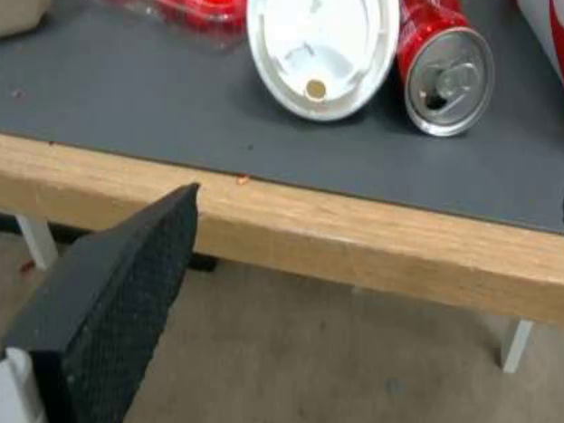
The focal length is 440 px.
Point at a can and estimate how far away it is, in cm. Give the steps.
Location: (444, 58)
Endpoints: (397, 47), (476, 31)
Size in the image = sqrt((476 - 397)**2 + (47 - 31)**2) = 81 px
Physical size ~ 4.5 cm
Distance = focal length * physical size / size in the image = 440 * 4.5 / 81 = 24.4 cm
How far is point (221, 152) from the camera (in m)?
0.250
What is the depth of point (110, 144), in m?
0.251
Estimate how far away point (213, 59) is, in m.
0.330
